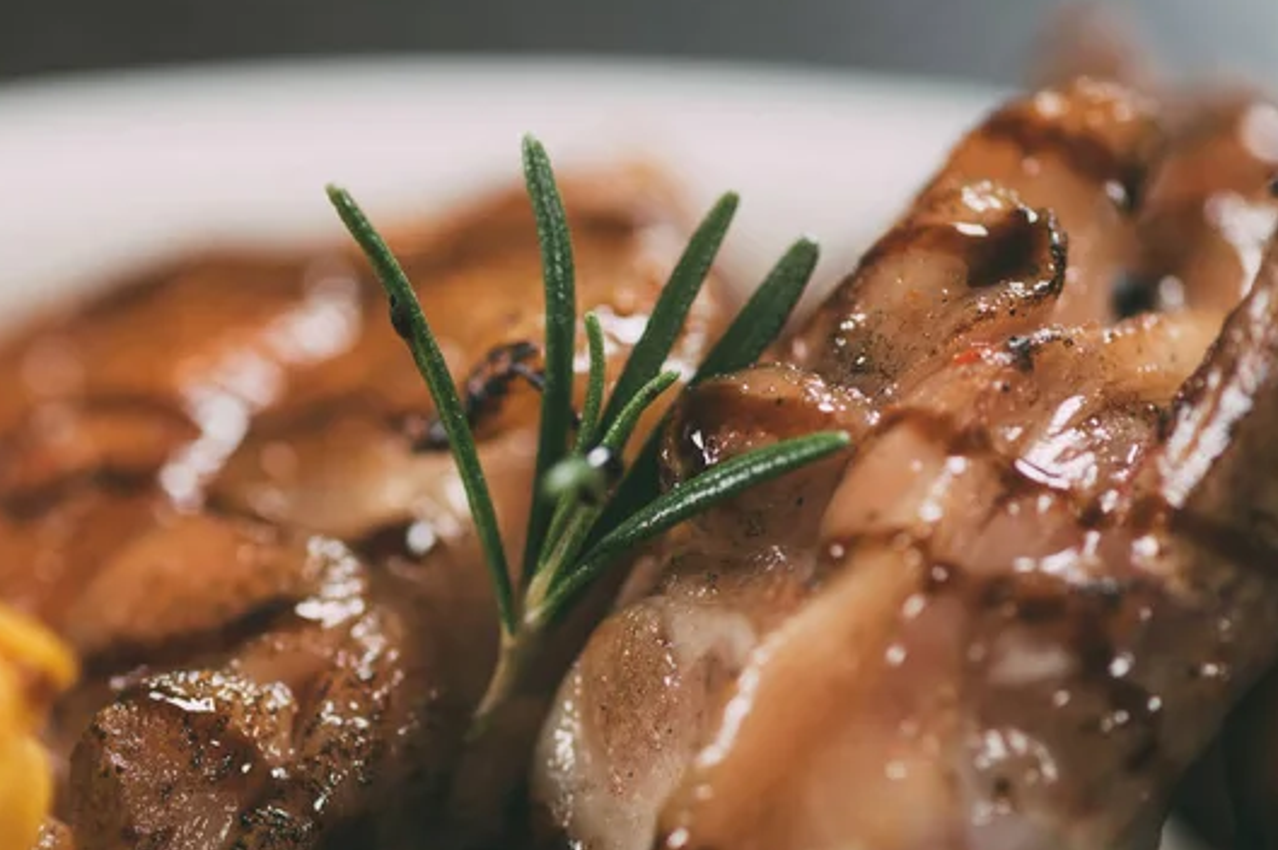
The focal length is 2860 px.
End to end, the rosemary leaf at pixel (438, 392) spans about 3 centimetres.
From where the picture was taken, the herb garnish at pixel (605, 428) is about 16 centimetres away.
